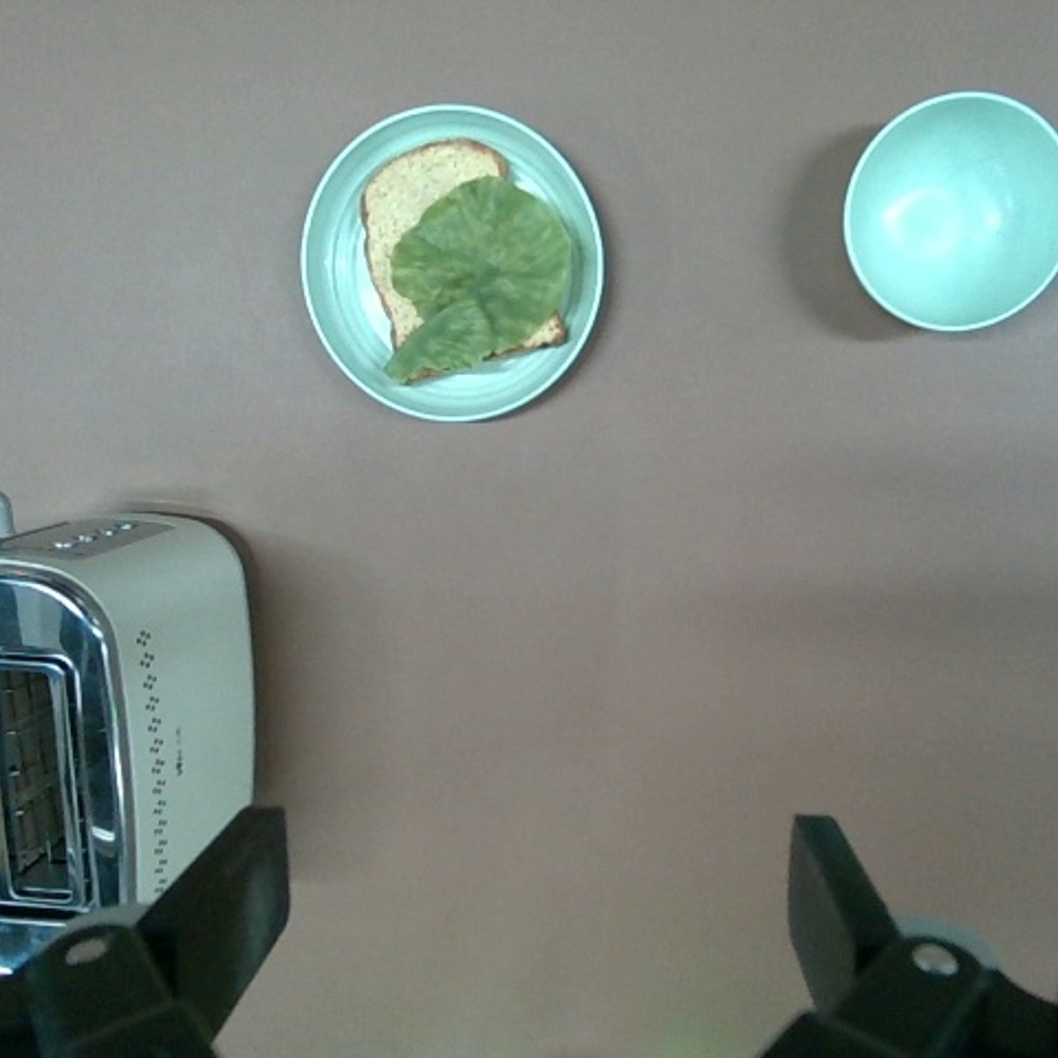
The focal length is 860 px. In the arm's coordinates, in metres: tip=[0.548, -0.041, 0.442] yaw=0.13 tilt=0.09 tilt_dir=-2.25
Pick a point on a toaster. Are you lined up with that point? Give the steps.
Toaster: pixel (71, 737)
Spot straight below the gripper: (621, 530)
Offset right in the image: about -0.304 m
Offset up in the image: about -0.089 m
Image right, in the arm's axes = (cos(yaw), sin(yaw)) = (cos(0.13), sin(0.13)) = (0.992, 0.130)
Image up, in the arm's axes = (-sin(yaw), cos(yaw)) = (-0.130, 0.992)
Move = offset right * image right + offset up * image up = -0.304 * (0.992, 0.130) + (-0.089) * (-0.130, 0.992) = (-0.290, -0.128) m
New position = tip + move = (0.548, -0.041) + (-0.290, -0.128) = (0.258, -0.169) m
Distance to move = sqrt((-0.290)^2 + (-0.128)^2) = 0.317 m
Lined up (within 0.02 m)? 0.317 >= 0.02, so no
